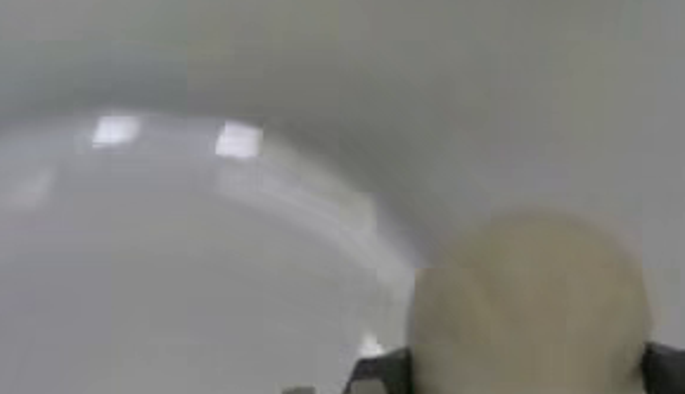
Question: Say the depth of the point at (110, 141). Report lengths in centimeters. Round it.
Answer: The point at (110, 141) sits about 39 centimeters away.

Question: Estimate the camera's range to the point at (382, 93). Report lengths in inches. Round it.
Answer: Roughly 17 inches from the viewpoint.

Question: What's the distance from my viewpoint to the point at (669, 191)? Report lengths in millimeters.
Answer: About 474 millimeters.

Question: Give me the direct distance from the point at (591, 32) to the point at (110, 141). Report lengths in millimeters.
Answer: Roughly 282 millimeters.

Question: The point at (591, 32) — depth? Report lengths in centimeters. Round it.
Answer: That's 47 centimeters.

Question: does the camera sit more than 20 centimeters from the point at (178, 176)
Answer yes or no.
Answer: yes

